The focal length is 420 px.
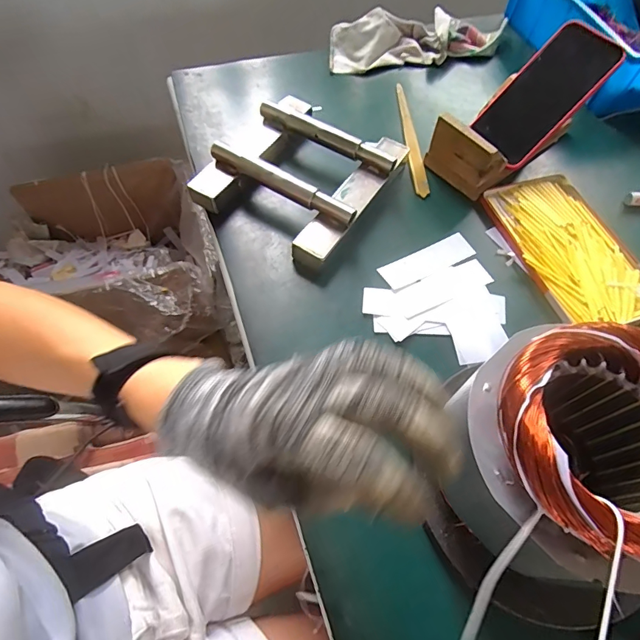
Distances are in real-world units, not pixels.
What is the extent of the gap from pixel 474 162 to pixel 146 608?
1.773ft

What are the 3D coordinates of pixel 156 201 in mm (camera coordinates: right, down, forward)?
(-382, -277, 981)

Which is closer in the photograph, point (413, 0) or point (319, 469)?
point (319, 469)

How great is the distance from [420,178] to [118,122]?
861mm

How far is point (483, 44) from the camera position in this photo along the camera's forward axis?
0.64 m

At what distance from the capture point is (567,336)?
0.25 metres

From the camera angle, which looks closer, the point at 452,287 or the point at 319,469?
the point at 319,469

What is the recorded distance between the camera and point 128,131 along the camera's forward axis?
1.05 meters

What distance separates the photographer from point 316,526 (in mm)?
321

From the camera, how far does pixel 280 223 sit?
0.48 m

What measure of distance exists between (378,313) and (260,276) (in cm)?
12.7

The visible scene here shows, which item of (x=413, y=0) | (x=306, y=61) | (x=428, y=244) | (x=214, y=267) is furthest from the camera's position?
(x=413, y=0)

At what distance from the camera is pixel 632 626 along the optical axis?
0.983 ft

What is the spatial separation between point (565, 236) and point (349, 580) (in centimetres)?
41.0

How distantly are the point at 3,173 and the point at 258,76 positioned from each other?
82.0cm

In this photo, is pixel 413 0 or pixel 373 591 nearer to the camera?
pixel 373 591

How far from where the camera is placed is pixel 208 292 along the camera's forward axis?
2.602 feet

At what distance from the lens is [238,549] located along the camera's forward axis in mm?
449

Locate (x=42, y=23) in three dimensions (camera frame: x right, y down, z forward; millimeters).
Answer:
(-510, -545, 771)

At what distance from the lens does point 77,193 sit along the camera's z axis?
0.90 metres

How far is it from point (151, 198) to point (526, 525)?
979 mm

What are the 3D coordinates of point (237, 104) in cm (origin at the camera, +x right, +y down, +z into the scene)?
(-11.1, -28.9, 56.3)

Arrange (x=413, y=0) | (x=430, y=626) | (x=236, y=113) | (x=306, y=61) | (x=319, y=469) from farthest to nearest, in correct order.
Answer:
(x=413, y=0)
(x=306, y=61)
(x=236, y=113)
(x=430, y=626)
(x=319, y=469)
